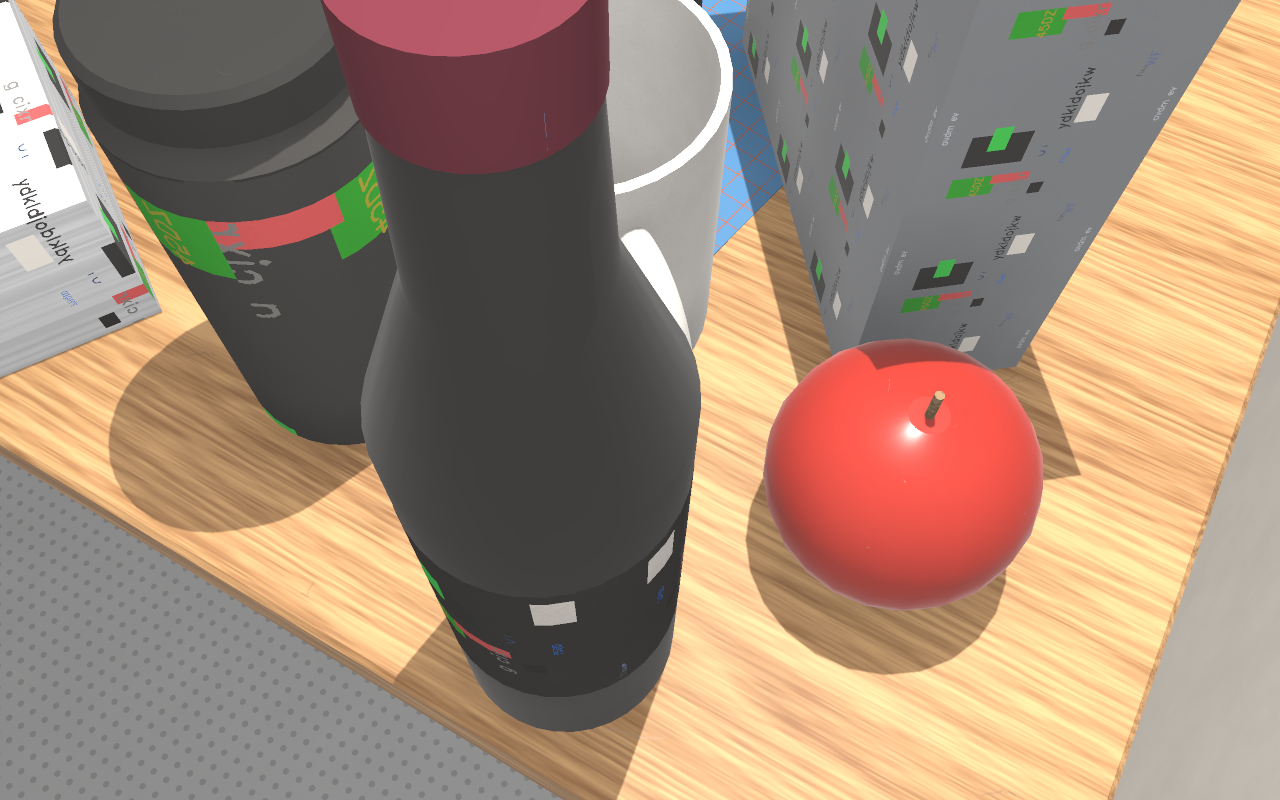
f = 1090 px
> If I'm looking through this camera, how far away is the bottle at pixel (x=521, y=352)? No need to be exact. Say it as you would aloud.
Fifteen centimetres
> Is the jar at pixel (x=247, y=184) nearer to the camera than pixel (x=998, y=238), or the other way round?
The jar at pixel (x=247, y=184)
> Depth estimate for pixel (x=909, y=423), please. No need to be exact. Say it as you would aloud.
Twenty-seven centimetres
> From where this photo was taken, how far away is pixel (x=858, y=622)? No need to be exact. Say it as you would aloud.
Thirty-two centimetres
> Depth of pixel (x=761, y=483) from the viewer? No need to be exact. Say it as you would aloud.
Thirty-four centimetres
